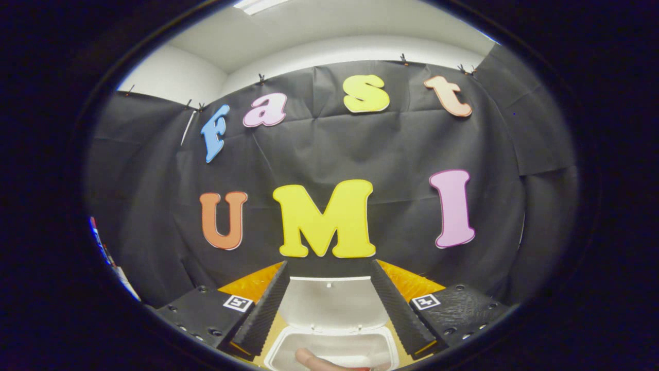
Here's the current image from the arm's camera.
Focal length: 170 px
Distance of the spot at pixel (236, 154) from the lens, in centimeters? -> 63.8
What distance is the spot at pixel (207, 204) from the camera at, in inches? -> 24.9
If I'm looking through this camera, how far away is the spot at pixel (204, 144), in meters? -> 0.689
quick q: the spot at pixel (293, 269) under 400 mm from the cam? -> No
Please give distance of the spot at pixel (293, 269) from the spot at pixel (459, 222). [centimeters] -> 63.6
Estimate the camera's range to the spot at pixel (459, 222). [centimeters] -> 42.5
